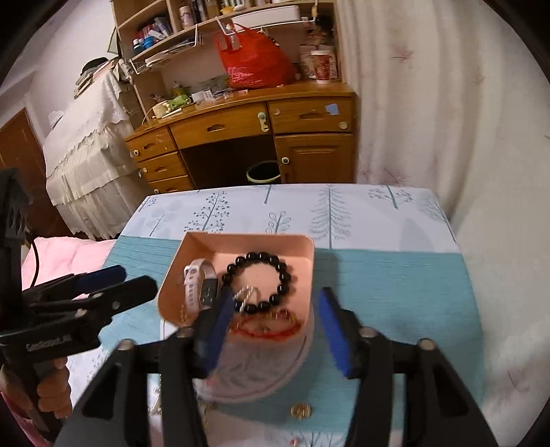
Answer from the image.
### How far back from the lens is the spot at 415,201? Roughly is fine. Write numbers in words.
thirty-one centimetres

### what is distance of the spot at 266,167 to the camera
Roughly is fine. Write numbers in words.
one hundred twenty-seven centimetres

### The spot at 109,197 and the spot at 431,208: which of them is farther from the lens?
the spot at 109,197

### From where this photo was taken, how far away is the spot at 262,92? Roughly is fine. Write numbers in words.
seventy-six centimetres

